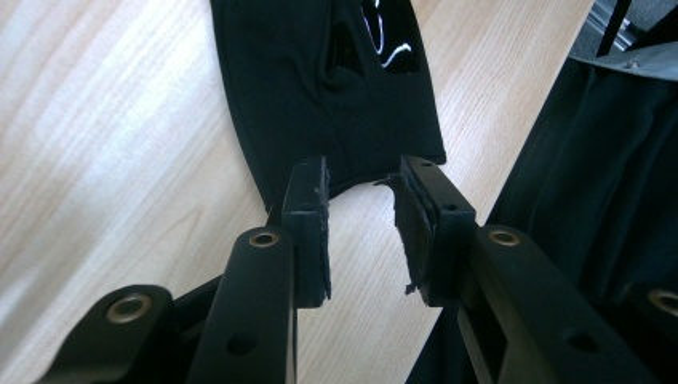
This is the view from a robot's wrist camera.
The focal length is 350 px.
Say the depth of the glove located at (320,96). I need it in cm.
The glove located at (320,96) sits about 16.5 cm away.
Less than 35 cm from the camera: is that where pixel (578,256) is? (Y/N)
Y
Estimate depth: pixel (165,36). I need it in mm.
About 163 mm from the camera.
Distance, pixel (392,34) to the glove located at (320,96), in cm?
Roughly 5.2 cm.
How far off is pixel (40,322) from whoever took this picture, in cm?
Roughly 14.0 cm.
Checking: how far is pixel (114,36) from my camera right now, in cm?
15.8 cm or so.
